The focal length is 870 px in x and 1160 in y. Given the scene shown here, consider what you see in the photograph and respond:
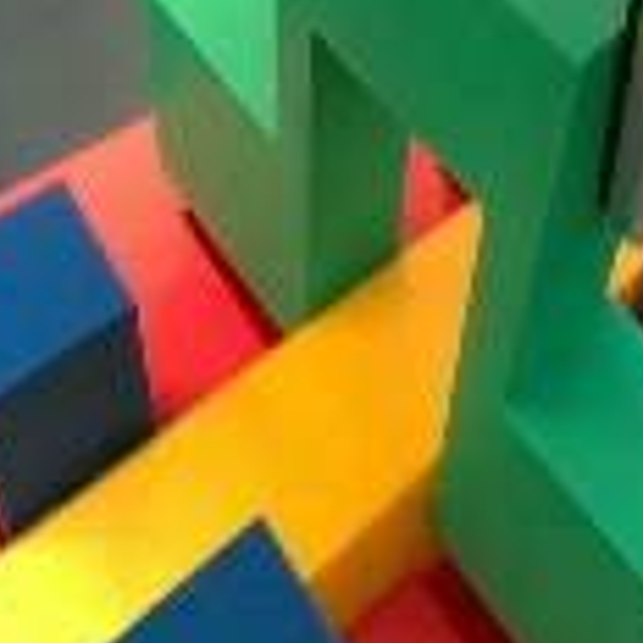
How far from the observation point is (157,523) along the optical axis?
16.7cm

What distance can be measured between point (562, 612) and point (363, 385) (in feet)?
0.17

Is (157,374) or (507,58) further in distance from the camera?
(157,374)

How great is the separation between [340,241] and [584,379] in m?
0.06

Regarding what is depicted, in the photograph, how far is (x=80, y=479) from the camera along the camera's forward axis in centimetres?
17.7

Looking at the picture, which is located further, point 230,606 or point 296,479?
point 296,479

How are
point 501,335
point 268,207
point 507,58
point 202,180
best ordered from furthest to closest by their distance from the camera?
point 202,180 > point 268,207 > point 501,335 > point 507,58

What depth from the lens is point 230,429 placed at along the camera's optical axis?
0.18 meters

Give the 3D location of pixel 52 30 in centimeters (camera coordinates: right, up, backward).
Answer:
(-11.0, 9.1, -37.0)

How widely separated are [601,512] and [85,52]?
288 mm

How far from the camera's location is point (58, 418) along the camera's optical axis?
0.16m

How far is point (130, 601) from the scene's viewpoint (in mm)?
160

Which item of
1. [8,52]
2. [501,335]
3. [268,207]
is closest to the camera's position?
[501,335]

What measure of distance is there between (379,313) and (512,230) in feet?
0.22

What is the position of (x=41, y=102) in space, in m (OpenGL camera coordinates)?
(-0.107, 0.064, -0.348)

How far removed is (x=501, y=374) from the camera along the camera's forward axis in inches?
5.55

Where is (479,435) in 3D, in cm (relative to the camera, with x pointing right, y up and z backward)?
(2.8, -1.5, -15.4)

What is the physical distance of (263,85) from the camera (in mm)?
183

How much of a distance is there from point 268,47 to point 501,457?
0.09 metres

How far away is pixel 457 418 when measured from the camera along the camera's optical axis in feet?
0.53

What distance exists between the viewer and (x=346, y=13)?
0.14 metres

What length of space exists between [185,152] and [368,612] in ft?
0.31

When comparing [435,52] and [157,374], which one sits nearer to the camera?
[435,52]
